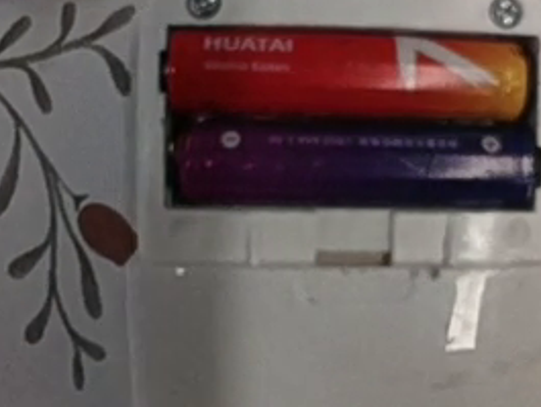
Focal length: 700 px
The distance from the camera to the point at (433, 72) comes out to 78 mm.
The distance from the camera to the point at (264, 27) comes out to 79 mm.
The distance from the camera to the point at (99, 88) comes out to 99 mm.
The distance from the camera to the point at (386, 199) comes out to 81 mm.
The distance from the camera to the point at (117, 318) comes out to 102 mm.
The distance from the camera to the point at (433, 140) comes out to 80 mm.
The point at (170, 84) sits 80 mm from the camera.
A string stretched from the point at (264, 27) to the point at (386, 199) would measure 25 mm.
